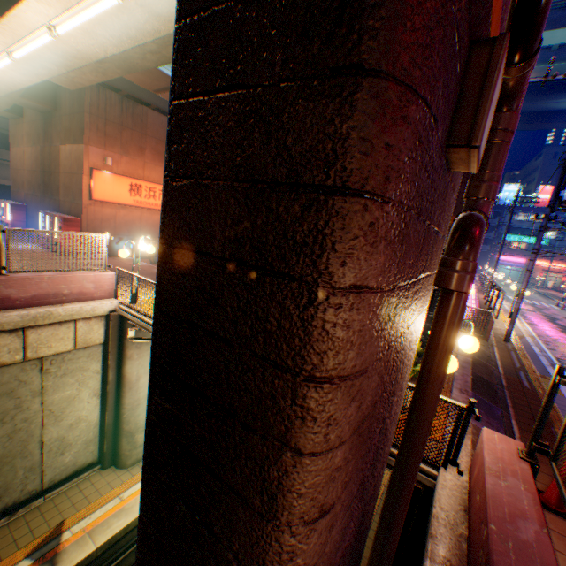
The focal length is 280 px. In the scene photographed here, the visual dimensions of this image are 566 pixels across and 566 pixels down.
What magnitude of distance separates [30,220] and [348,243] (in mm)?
25981

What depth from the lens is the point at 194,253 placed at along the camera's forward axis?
1.58 meters

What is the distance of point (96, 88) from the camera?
564 inches

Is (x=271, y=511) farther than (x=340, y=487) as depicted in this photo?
No

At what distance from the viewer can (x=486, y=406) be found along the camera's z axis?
21.6ft

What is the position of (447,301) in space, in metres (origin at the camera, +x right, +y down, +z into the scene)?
(1.24, 0.14, 2.12)

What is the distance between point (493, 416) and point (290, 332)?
289 inches

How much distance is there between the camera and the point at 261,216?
4.27 feet

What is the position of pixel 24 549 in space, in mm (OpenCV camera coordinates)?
(-6952, 7166, 7605)

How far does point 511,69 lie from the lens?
2.12 m

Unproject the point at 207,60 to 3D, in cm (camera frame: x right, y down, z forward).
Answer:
(-38, -111, 142)

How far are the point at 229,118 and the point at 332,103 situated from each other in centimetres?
54

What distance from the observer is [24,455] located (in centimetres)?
828

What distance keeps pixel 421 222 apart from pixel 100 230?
1832 cm

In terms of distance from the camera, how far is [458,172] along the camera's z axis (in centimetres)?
270

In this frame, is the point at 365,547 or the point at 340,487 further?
the point at 365,547

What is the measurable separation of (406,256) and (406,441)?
5.66 feet

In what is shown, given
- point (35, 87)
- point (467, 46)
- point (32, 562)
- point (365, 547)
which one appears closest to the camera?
point (467, 46)

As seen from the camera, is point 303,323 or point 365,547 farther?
point 365,547

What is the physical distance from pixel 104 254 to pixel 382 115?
10.0 metres

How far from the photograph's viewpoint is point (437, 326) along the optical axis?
85.9 inches

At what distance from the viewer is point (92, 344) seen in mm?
9109

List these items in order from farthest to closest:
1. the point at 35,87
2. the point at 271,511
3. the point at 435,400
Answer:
the point at 35,87
the point at 435,400
the point at 271,511
